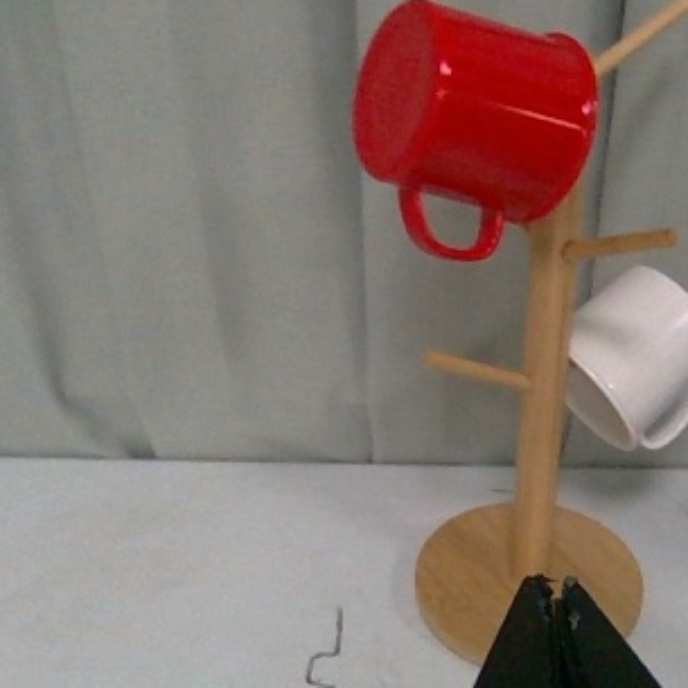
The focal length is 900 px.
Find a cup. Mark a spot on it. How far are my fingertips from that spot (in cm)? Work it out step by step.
Where the fingertips would meet: pixel (530, 585), depth ≈ 10.2 cm
Cup: pixel (474, 104), depth ≈ 31.6 cm
Forward = object depth − fingertip depth = 31.6 − 10.2 = 21.4 cm
Right of the fingertips ≈ -0.1 cm
Down from the fingertips ≈ -12.3 cm
Total distance = √(forward² + right² + down²) = √(21.4² + (-0.1)² + (-12.3)²) = 24.7 cm
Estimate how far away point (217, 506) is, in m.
0.574
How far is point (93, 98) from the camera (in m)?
0.436
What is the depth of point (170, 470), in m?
0.606
